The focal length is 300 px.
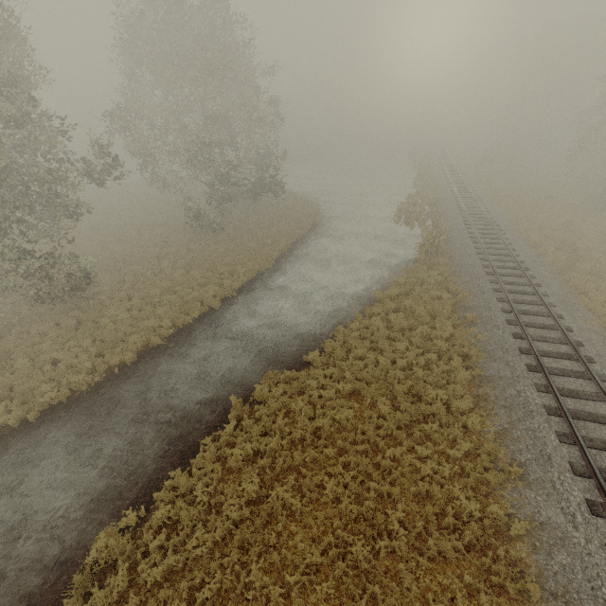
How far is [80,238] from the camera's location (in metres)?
27.7

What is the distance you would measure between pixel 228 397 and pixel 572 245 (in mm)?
24323

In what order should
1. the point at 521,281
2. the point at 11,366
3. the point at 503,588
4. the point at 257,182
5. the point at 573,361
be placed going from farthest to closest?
the point at 257,182 → the point at 521,281 → the point at 11,366 → the point at 573,361 → the point at 503,588

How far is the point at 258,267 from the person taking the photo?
2148 cm

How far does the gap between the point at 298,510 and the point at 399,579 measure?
2.76 m

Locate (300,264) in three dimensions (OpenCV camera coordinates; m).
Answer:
(-0.17, -2.80, 22.14)

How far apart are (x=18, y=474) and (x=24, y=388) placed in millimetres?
3940

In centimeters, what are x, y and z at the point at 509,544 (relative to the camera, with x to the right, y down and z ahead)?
(509, 595, 745)

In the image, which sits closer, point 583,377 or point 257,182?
point 583,377

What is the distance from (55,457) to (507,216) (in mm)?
33884

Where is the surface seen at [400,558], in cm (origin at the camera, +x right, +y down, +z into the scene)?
(241, 633, 752)

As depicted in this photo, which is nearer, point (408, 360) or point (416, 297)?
point (408, 360)

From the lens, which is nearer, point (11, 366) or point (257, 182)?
point (11, 366)

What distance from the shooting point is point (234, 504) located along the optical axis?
8.68 m

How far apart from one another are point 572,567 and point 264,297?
15.7 metres

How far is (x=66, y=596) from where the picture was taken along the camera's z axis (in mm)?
7266

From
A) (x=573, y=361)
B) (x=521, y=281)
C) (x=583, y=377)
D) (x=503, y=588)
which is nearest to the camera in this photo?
(x=503, y=588)

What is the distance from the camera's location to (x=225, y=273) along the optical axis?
20234 mm

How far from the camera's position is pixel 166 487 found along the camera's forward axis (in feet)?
30.4

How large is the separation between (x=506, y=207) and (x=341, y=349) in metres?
26.7

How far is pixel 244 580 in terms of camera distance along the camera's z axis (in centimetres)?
729

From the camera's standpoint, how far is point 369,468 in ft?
29.1
